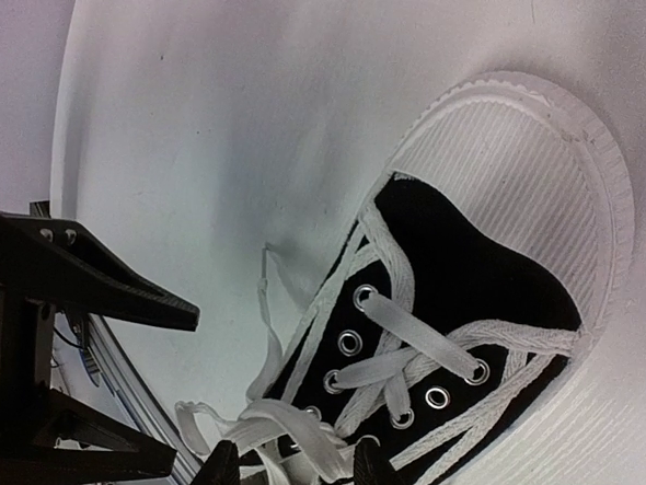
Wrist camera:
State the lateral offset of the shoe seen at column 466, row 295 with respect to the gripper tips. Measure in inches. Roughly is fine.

right 2

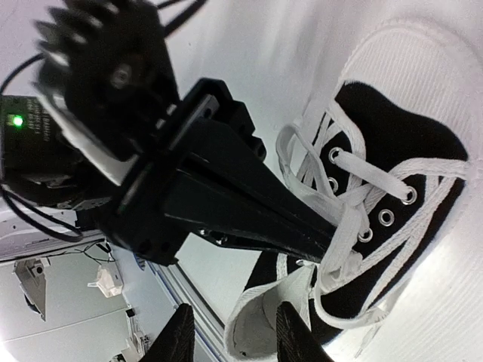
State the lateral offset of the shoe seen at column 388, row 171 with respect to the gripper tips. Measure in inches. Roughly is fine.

right 3

